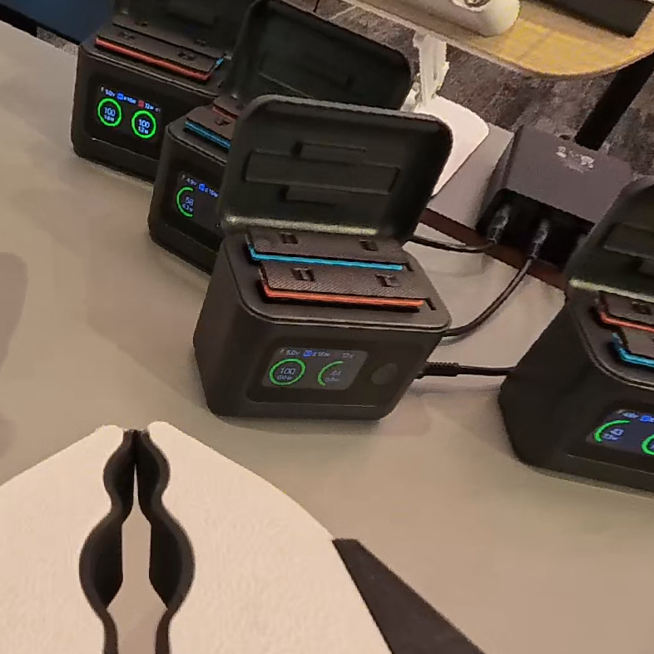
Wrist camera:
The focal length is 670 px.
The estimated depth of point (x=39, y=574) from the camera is 7.7 cm.
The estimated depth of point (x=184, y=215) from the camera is 30.1 cm.
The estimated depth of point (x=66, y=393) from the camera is 22.6 cm.
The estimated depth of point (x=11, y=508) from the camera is 8.9 cm.
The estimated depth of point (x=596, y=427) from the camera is 26.8 cm.
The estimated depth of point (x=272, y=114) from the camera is 23.8 cm.
